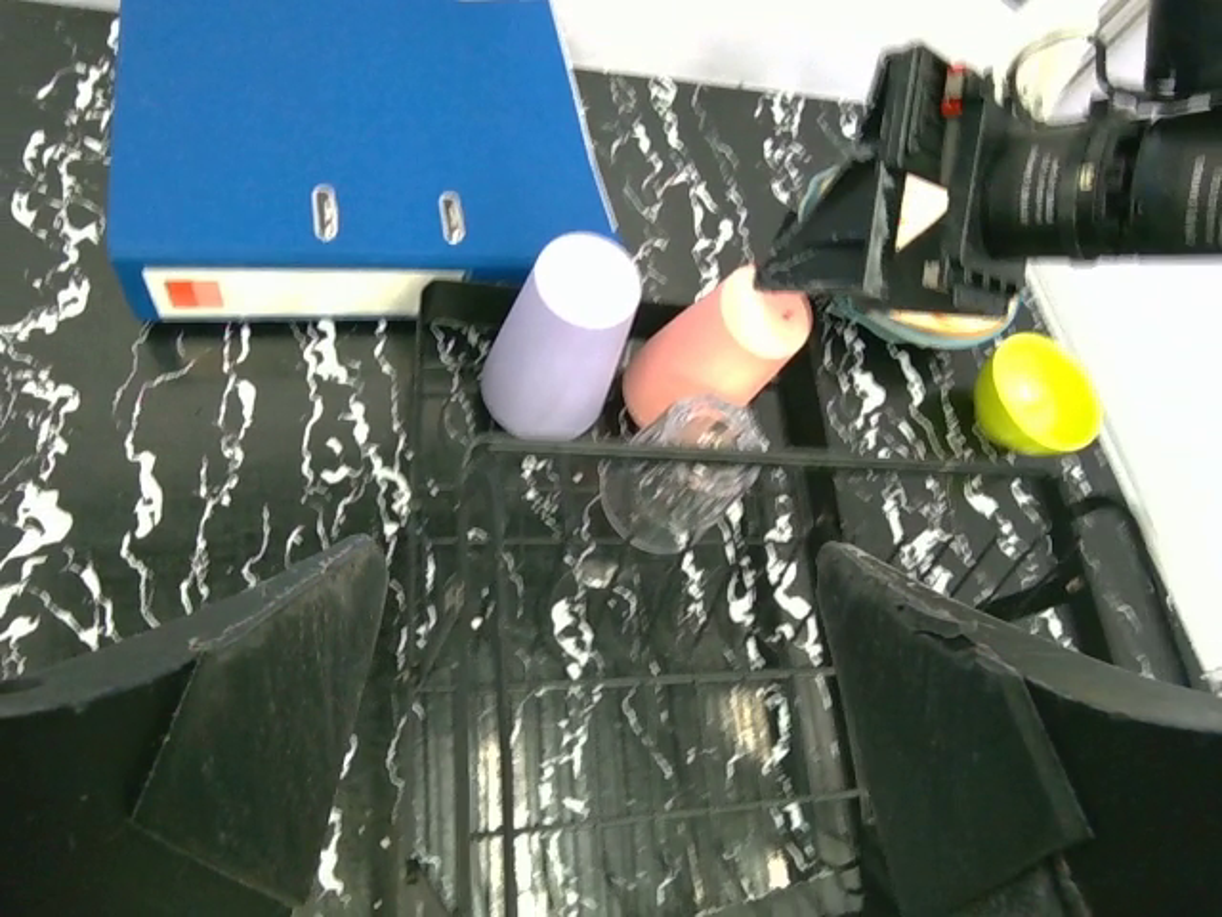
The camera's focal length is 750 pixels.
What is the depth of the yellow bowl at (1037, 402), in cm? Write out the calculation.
True size ≈ 10.9 cm
Edge pixels: (974, 393), (1095, 393)
Size in pixels = 1095 − 974 = 121 px
Depth = focal length × true size / size in pixels = 750 × 10.9 / 121 = 67.6 cm
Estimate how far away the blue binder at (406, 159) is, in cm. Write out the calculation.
True size ≈ 30.9 cm
Edge pixels: (113, 159), (590, 159)
Size in pixels = 590 − 113 = 477 px
Depth = focal length × true size / size in pixels = 750 × 30.9 / 477 = 48.6 cm
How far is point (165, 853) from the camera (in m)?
0.076
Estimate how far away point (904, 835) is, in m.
0.107
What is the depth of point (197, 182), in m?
0.447
